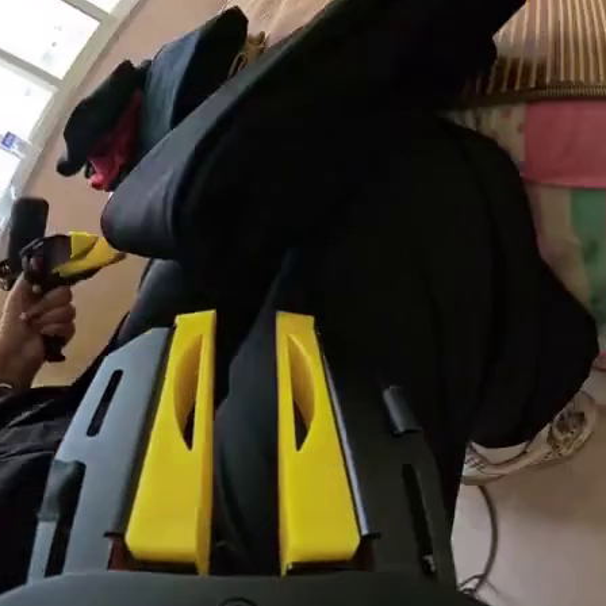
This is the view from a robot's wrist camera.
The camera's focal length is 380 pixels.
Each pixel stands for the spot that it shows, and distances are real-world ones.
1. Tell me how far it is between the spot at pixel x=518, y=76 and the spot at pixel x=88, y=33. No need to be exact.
85 inches
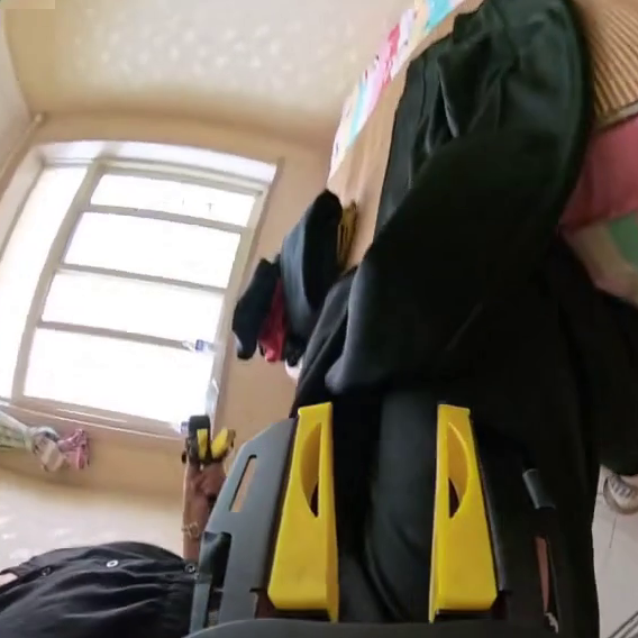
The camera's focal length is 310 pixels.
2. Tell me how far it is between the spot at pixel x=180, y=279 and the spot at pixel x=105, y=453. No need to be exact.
47 inches
